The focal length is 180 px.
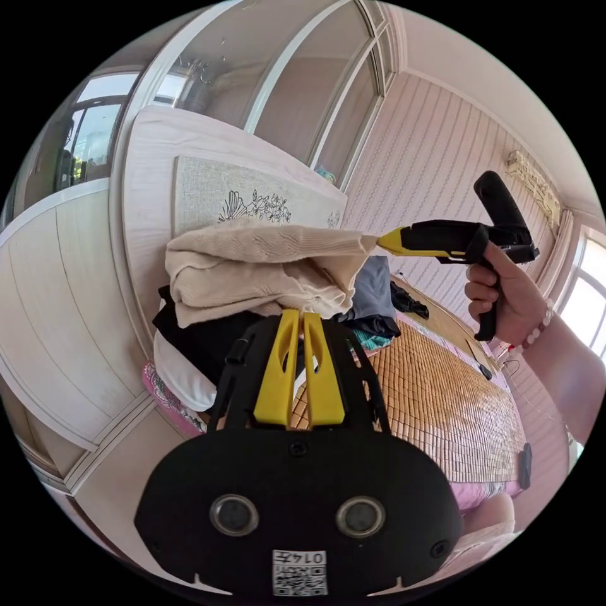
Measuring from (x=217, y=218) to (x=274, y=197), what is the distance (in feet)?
1.094

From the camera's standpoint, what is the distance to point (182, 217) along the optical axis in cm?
37.1

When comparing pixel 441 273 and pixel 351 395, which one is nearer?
pixel 351 395

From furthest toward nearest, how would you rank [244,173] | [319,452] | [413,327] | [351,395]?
1. [413,327]
2. [244,173]
3. [351,395]
4. [319,452]

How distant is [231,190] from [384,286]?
2.202 feet

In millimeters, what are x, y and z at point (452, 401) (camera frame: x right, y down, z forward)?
(781, 495, 676)

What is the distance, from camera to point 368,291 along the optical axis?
1.946 ft

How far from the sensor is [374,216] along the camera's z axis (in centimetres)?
190.4

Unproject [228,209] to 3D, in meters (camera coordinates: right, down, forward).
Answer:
(-0.264, -0.332, 0.510)

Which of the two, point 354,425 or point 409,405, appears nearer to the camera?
point 354,425

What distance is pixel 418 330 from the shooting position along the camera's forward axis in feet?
3.743

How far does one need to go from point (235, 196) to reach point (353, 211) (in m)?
1.878

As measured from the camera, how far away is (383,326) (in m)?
0.566

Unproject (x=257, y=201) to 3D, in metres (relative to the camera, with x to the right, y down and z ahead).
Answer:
(-0.196, -0.427, 0.615)

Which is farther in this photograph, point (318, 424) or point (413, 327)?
point (413, 327)

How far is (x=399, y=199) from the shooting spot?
1.657 m

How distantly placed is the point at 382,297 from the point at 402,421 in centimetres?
47.5

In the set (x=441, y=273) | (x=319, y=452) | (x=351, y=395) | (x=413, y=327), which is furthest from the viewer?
(x=441, y=273)

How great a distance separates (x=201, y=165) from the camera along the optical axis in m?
0.333

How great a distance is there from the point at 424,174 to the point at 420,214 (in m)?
0.486

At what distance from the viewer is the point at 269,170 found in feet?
1.909

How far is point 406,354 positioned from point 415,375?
0.135 m

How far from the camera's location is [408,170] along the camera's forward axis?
1416mm
